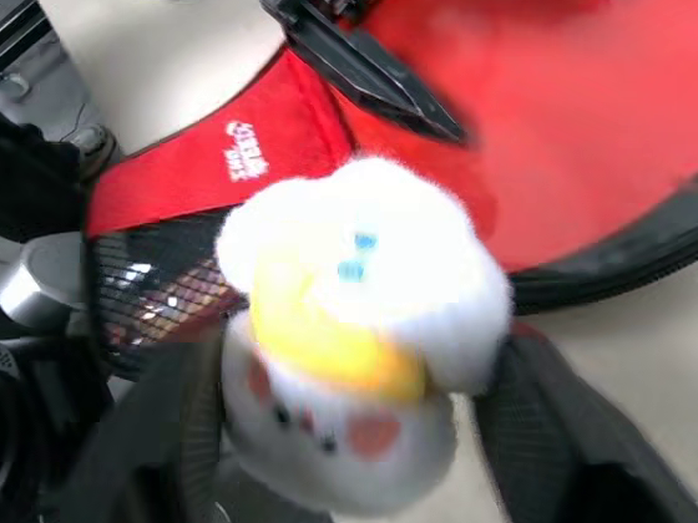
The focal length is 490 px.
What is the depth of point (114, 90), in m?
0.286
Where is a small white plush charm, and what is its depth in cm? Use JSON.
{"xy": [378, 316], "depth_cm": 7.9}
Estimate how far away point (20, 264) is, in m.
0.385
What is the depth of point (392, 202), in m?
0.088
